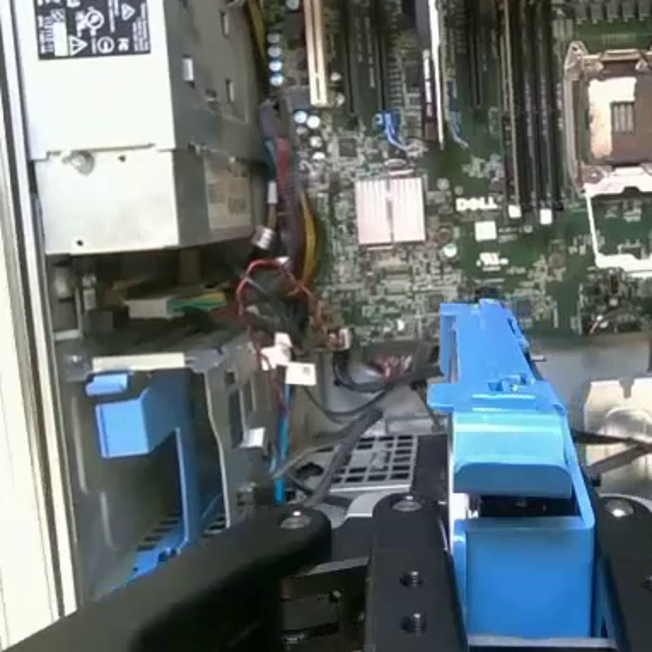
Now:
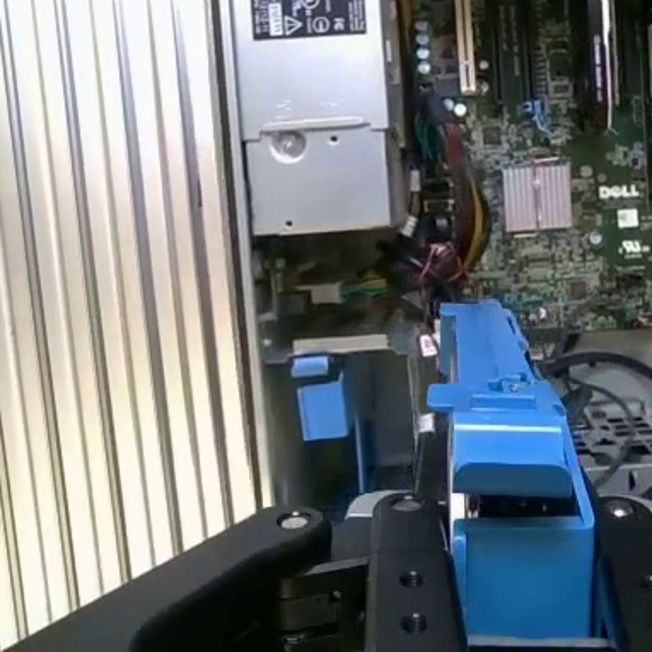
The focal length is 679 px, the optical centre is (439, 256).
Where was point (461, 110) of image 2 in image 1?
[315, 122]
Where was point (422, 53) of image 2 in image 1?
[274, 66]
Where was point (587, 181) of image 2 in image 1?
[444, 194]
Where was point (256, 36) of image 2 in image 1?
[41, 56]
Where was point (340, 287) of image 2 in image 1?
[168, 302]
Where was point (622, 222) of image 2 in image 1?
[479, 235]
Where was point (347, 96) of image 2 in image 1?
[132, 116]
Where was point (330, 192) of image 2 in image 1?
[119, 211]
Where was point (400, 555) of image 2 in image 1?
on the gripper
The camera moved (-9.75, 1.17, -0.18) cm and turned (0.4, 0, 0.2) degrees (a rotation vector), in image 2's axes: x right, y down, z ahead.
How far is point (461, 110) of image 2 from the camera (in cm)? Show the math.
Match in image 1: (315, 122)
Lens distortion: small
Corrected for the turn = (315, 122) rotated by (-0.4, 0, -0.2) degrees = (315, 127)
Parallax in x = 315 - 461 = -146 px
Pixels from centre = 315 - 439 = -124 px
Depth = (focal length · move right - pixels from centre · move ahead) / parallax = (679 · (-9.75) - (-124) · (-0.18)) / (-146) = (-6620.25 - 22.32) / (-146) = -6642.57 / (-146) = 45.5 cm
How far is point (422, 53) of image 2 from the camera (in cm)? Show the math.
Match in image 1: (274, 66)
Lens distortion: small
Corrected for the turn = (274, 66) rotated by (-0.4, 0, -0.2) degrees = (274, 72)
Parallax in x = 274 - 422 = -148 px
Pixels from centre = 274 - 439 = -165 px
Depth = (focal length · move right - pixels from centre · move ahead) / parallax = (679 · (-9.75) - (-165) · (-0.18)) / (-148) = (-6620.25 - 29.7) / (-148) = -6649.95 / (-148) = 44.9 cm
